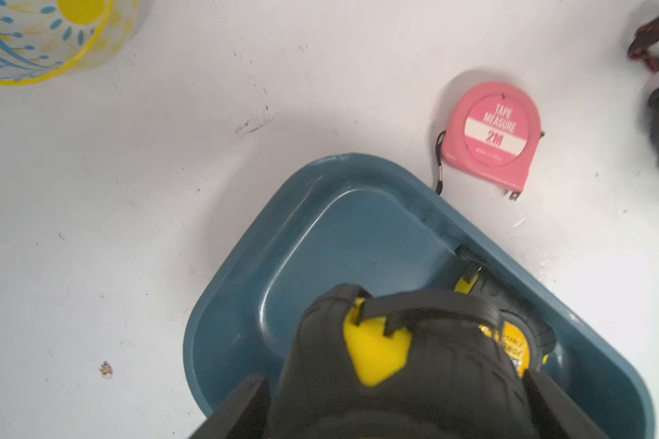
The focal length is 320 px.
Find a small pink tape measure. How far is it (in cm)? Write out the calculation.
Location: (487, 143)
Edges: (439, 135), (537, 143)
Size in the image = sqrt((537 - 439)**2 + (143 - 135)**2) = 98 px
Real size ~ 6.4 cm
Depth = focal length * real size / size in the image = 320 * 6.4 / 98 = 20.9 cm
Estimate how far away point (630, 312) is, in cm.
24.0
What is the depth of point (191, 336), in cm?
17.1
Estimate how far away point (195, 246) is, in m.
0.242
